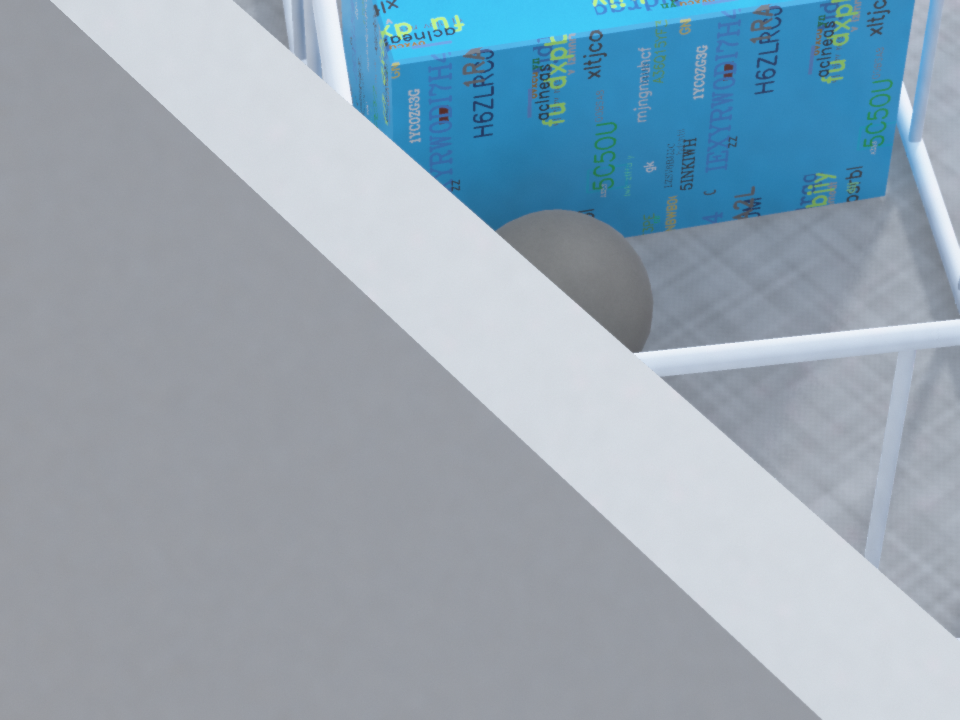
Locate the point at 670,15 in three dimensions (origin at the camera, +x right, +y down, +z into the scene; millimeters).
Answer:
(42, -75, 640)

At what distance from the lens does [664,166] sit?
2.209 feet

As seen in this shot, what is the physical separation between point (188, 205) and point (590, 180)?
0.886 ft

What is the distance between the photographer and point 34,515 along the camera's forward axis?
1.794ft

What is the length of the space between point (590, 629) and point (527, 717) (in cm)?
3.5

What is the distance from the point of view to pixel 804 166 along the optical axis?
0.684m

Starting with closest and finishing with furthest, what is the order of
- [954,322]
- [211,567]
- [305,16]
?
[211,567] → [954,322] → [305,16]

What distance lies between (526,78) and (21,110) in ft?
0.703

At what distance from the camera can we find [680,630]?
0.352 m

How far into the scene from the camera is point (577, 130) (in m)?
0.658

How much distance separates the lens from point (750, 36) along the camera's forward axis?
2.125 ft

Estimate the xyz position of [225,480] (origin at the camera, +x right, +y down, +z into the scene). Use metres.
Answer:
(-0.040, 0.019, 0.454)

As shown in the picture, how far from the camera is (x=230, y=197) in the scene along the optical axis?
1.302 ft

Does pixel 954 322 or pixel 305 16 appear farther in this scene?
pixel 305 16

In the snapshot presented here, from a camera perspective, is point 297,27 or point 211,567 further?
point 297,27

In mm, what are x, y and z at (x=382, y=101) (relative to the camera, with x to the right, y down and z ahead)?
(-22, -58, 655)

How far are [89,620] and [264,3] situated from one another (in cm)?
23.7

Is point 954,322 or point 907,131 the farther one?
point 907,131

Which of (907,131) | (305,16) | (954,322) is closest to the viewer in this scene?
(954,322)

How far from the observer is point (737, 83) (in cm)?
65.8

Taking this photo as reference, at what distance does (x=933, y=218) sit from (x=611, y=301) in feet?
0.329

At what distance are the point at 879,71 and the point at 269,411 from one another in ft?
0.917

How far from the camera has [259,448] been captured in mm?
435
